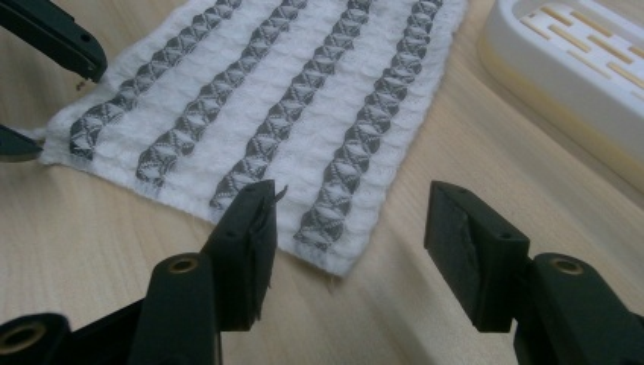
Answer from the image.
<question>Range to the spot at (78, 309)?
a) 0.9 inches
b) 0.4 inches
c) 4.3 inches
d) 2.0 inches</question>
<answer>c) 4.3 inches</answer>
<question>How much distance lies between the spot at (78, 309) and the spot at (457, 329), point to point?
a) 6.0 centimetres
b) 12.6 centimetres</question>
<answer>b) 12.6 centimetres</answer>
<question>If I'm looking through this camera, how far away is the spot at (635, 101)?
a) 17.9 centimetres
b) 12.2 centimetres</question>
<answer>b) 12.2 centimetres</answer>
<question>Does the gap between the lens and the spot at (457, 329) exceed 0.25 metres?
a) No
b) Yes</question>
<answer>a) No</answer>
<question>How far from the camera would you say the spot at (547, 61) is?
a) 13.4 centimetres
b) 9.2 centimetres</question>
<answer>a) 13.4 centimetres</answer>
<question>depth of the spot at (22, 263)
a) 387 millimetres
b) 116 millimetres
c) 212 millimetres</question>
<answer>b) 116 millimetres</answer>
